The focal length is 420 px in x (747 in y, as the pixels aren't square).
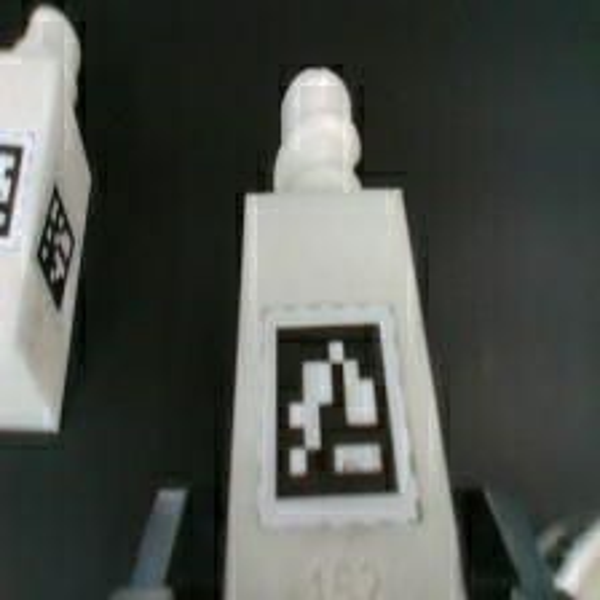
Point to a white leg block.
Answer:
(328, 336)

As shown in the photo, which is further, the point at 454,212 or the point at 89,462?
the point at 454,212

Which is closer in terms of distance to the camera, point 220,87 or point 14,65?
point 14,65

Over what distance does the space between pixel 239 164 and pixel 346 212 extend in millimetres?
111

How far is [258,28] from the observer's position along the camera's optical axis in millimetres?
207

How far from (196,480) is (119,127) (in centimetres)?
9.8

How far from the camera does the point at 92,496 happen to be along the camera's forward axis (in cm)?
15.9

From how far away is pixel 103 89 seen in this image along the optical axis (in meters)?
0.195

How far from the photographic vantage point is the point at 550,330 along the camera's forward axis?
181mm

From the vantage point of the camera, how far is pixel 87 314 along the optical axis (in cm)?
17.3

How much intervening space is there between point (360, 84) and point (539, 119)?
0.087m

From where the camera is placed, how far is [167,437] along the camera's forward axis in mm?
164

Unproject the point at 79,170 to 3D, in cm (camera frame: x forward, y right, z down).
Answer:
(17.4, -9.2, -2.9)

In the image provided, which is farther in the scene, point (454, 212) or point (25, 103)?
point (454, 212)

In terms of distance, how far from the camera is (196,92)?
19.8 cm

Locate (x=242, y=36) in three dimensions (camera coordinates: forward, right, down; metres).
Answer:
(0.206, -0.030, -0.071)

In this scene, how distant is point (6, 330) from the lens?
5.31 inches

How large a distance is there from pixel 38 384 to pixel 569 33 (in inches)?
10.07
